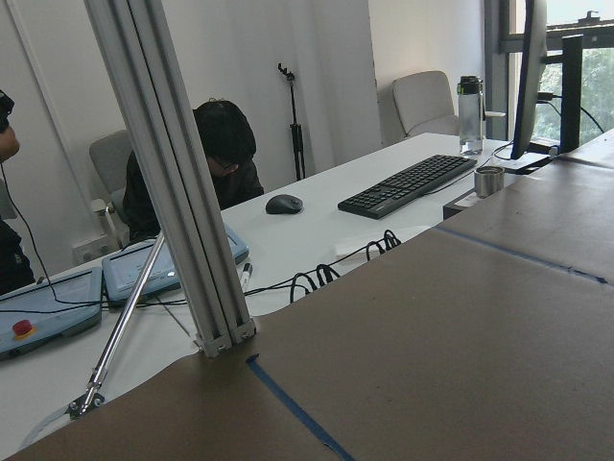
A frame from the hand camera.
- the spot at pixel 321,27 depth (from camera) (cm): 227.5
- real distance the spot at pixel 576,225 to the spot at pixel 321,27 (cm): 192.3
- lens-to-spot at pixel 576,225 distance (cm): 69.1
